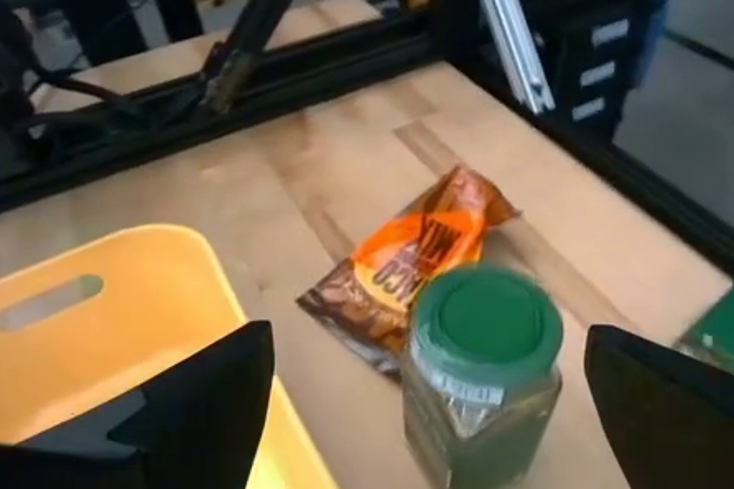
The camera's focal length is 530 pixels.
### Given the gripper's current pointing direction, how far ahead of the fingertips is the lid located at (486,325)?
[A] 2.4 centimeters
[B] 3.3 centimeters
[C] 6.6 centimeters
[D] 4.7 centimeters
[D]

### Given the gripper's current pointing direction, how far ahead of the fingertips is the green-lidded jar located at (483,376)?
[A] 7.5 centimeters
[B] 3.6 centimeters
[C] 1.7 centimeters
[B]

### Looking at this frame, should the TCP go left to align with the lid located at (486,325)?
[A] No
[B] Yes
[A]

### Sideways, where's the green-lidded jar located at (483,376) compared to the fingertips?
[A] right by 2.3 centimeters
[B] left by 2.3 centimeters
[A]

